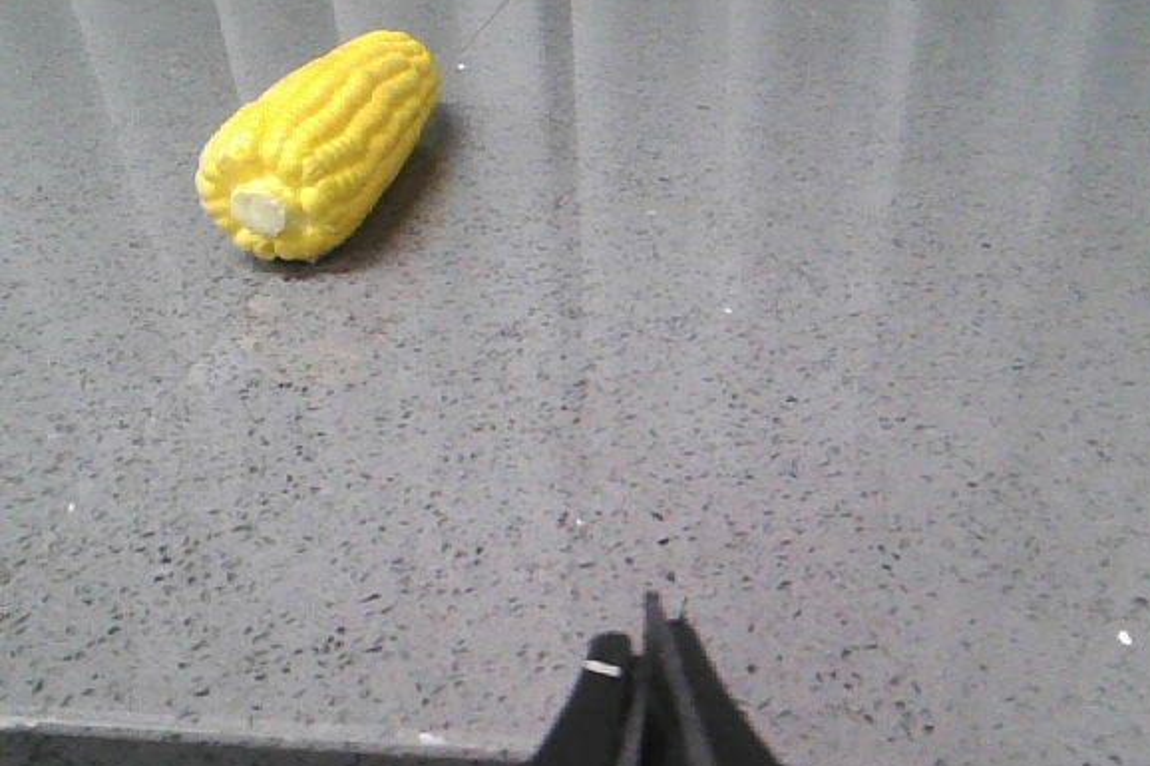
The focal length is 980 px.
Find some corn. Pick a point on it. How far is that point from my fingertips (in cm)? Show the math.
Where the fingertips would meet: pixel (655, 705), depth ≈ 11.7 cm
Corn: pixel (303, 162), depth ≈ 30.1 cm
Forward = object depth - fingertip depth = 30.1 - 11.7 = 18.4 cm
Right of the fingertips ≈ -10.3 cm
Down from the fingertips ≈ -11.6 cm
Total distance = sqrt(forward^2 + right^2 + down^2) = sqrt(18.4^2 + (-10.3)^2 + (-11.6)^2) = 24.1 cm
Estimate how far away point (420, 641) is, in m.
0.189
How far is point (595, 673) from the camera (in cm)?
10.0
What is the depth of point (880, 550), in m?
0.211
